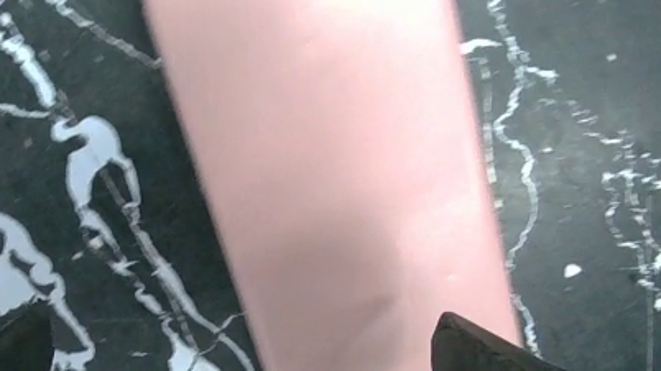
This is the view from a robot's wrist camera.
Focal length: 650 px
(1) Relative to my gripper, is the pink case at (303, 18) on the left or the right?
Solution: right
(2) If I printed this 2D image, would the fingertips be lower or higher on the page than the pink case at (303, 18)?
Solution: Lower.
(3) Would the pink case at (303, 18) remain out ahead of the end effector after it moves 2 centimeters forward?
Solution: Yes.
